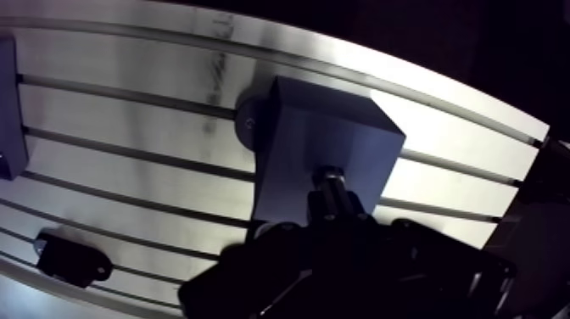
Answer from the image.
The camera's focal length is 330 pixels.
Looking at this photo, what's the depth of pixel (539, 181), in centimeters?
136.2 cm

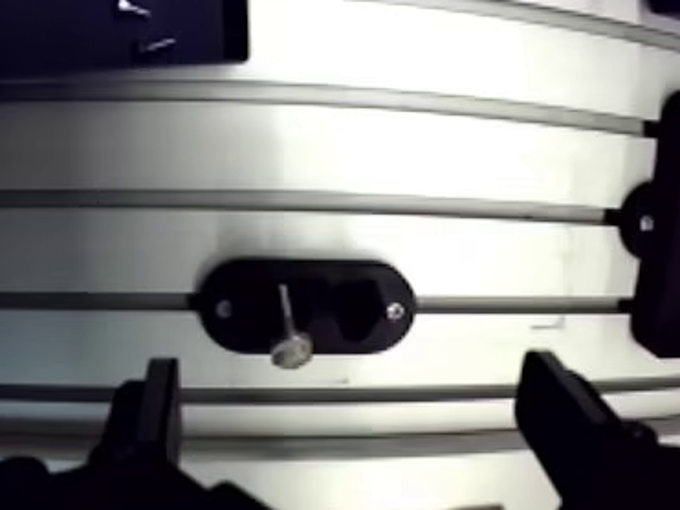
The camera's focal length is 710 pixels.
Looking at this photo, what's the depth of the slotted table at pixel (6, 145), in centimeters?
29.1 cm

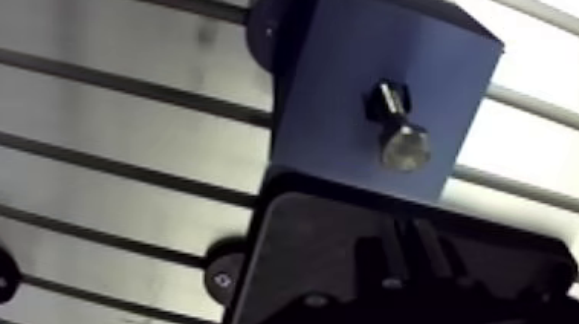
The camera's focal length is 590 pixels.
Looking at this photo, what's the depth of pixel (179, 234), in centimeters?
33.7 cm

